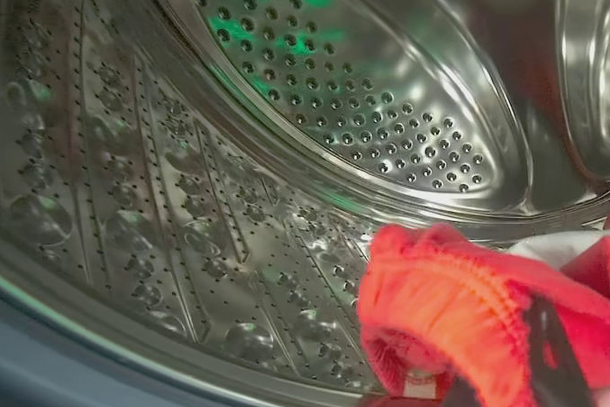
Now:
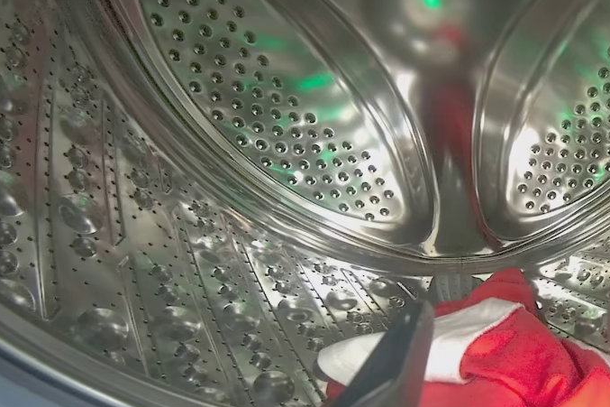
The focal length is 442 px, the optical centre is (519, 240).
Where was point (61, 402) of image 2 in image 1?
out of view
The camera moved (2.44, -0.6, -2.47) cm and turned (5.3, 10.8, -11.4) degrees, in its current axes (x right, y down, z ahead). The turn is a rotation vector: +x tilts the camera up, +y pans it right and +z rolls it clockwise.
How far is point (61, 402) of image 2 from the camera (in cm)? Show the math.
In image 1: out of view, so can't triangulate
Estimated depth ≈ 16.3 cm
